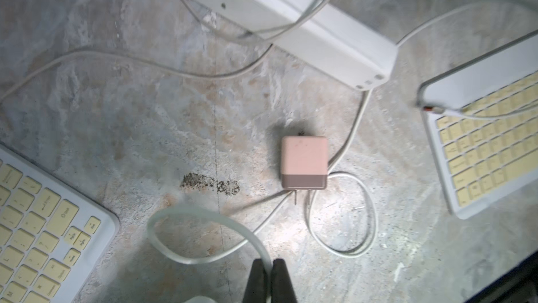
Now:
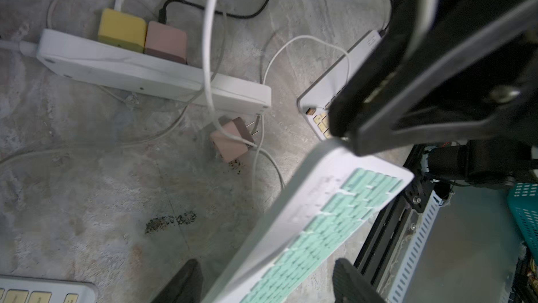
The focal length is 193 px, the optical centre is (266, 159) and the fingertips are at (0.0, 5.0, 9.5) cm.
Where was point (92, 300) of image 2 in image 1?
[111, 232]
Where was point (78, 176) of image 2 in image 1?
[131, 94]
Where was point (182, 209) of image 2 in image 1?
[226, 176]
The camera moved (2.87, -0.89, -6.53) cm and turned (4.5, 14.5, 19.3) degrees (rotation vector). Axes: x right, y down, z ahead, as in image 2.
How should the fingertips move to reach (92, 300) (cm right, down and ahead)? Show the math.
In image 1: (111, 232)
Lens distortion: small, but non-square pixels can throw off triangulation
Depth ≈ 20.0 cm
Right of the camera ≈ -18.2 cm
Down from the camera ≈ 13.8 cm
From the fingertips = (right, down, depth) - fingertips = (-18.2, 13.8, 20.0) - (0.0, 5.0, 9.5) = (-18.2, 8.8, 10.5) cm
Between the fingers? no
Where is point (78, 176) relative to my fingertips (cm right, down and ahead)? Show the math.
In image 1: (131, 94)
Lens distortion: small
With the camera's turn undone = (131, 94) rotated by (-4.5, -14.5, -19.3) degrees = (27, 165)
Shift in x = 27 - 78 = -51 px
Pixels from centre = 27 - 266 = -239 px
Depth = (focal length * move right - pixels from centre * move ahead) / shift = (193 * 2.87 - (-239) * (-6.53)) / (-51) = (553.91 - 1560.67) / (-51) = -1006.76 / (-51) = 19.7 cm
Right of the camera ≈ -19.3 cm
Down from the camera ≈ 1.6 cm
From the fingertips = (right, down, depth) - fingertips = (-19.3, 1.6, 19.7) - (0.0, 5.0, 9.5) = (-19.3, -3.4, 10.2) cm
Between the fingers? no
